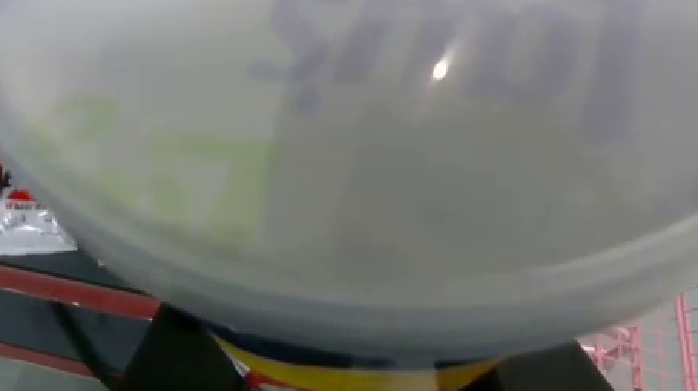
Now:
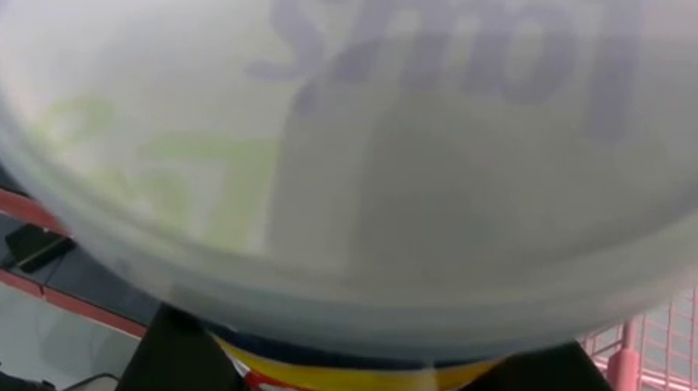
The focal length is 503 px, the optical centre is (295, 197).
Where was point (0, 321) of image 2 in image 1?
out of view
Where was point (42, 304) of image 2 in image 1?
out of view
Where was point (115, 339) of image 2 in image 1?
[3, 367]
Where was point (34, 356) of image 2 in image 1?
out of view
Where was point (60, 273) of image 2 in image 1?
out of view
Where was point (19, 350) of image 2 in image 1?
out of view
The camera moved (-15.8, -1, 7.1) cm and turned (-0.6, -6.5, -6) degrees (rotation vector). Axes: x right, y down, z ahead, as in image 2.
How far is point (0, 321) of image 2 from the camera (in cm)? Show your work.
In image 1: out of view, so can't triangulate
Depth: about 116.9 cm
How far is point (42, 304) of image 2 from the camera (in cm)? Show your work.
In image 1: out of view, so can't triangulate
Depth: about 116.9 cm
